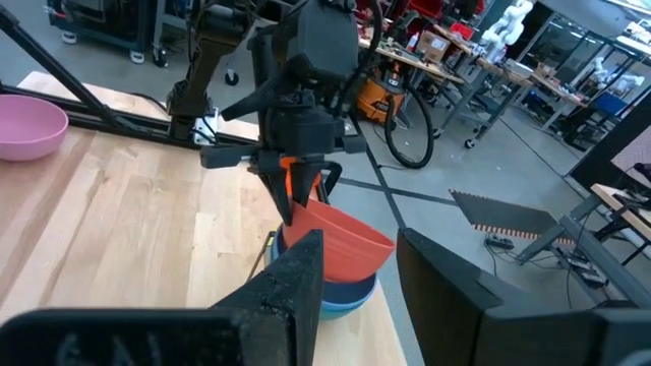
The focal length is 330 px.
Please report the distance between the lens and the surface at (494, 120).

around 13.3 ft

Please report the distance between the lens and the surface at (116, 53).

around 8.2 ft

Please report the distance between the lens and the surface at (516, 220).

around 10.3 ft

Please report the distance between the lens and the surface at (552, 260).

around 8.9 ft

